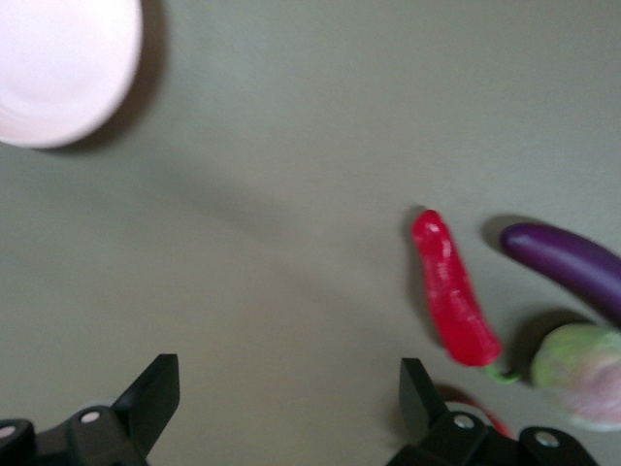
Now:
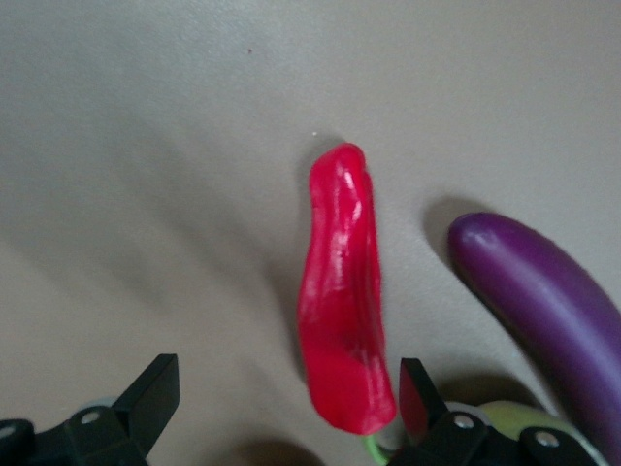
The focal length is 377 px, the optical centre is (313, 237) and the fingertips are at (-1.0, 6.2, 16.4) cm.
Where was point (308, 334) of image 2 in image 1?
[438, 319]
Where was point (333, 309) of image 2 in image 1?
[448, 301]
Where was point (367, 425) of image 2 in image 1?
[485, 360]
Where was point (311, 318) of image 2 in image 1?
[437, 309]
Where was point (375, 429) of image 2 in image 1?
[491, 361]
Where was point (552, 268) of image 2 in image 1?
[567, 245]
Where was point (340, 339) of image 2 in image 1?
[457, 316]
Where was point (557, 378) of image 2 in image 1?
[594, 302]
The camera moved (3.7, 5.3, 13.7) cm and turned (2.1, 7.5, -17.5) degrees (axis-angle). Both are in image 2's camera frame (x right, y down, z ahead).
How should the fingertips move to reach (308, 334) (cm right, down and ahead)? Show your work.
Match in image 1: (438, 319)
Lens distortion: small
Without the rotation = (438, 319) rotated by (-2.1, -7.5, 17.5) degrees = (355, 357)
Shift in x = 355 - 308 = 47 px
Pixels from centre = 355 - 313 = 42 px
Depth = (focal length × move right - pixels from centre × move ahead) / shift = (377 × 3.7 - 42 × 13.7) / 47 = (1394.9 - 575.4) / 47 = 819.5 / 47 = 17.4 cm
Right of the camera = (x - centre x) × depth / focal length = (308 - 313) × 17.4 / 377 = -0.2 cm
Down from the camera = (y - centre y) × depth / focal length = (334 - 237) × 17.4 / 377 = 4.5 cm
From the fingertips = (right, down, depth) - fingertips = (-0.2, 4.5, 17.4) - (-1.0, 6.2, 16.4) = (0.8, -1.7, 1.0) cm
Is that point where the fingertips would close? maybe
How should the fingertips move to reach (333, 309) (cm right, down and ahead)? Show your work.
Match in image 1: (448, 301)
Lens distortion: small, but the shift is too small to rely on once the turn is undone
Estimated depth ≈ 16.0 cm
Right of the camera = (x - centre x) × depth / focal length = (333 - 313) × 16.0 / 377 = 0.8 cm
Down from the camera = (y - centre y) × depth / focal length = (309 - 237) × 16.0 / 377 = 3.1 cm
From the fingertips = (right, down, depth) - fingertips = (0.8, 3.1, 16.0) - (-1.0, 6.2, 16.4) = (1.8, -3.1, -0.4) cm
Is that point where the fingertips would close? no
